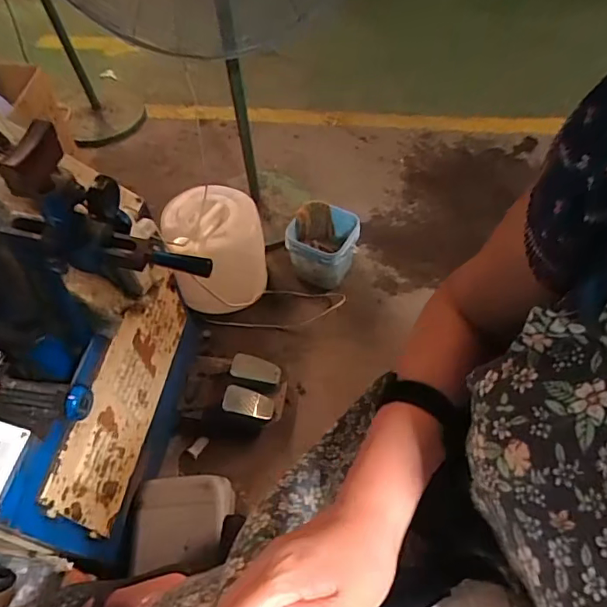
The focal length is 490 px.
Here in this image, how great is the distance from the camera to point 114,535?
110.6 centimetres

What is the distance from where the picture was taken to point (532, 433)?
0.260m

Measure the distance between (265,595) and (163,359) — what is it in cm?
95.9

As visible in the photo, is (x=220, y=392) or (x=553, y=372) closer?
(x=553, y=372)

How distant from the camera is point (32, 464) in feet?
2.529

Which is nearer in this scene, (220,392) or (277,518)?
(277,518)

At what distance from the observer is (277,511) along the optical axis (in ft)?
1.657

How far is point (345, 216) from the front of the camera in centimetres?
171.2

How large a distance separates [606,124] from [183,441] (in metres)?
1.327

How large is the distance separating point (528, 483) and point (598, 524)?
39 millimetres

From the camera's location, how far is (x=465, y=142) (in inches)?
87.28

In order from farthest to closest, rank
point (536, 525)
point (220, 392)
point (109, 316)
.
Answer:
point (220, 392), point (109, 316), point (536, 525)

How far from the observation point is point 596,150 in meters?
0.247

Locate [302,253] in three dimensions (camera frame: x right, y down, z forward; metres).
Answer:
(-0.004, -0.162, 1.596)

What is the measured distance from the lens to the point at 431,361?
43.0cm

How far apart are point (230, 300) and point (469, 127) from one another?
4.811 ft

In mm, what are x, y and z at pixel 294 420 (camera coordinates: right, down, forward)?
(-27, 354, 1492)

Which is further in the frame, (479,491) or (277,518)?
(277,518)

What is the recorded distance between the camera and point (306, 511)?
514mm

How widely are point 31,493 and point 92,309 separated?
30.9 cm

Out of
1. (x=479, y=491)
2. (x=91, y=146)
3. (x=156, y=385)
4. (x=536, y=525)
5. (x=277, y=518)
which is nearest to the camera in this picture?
(x=536, y=525)

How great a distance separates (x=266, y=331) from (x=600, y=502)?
1.419 m

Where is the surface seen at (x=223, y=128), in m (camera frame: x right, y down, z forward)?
(-0.373, -0.813, 2.285)
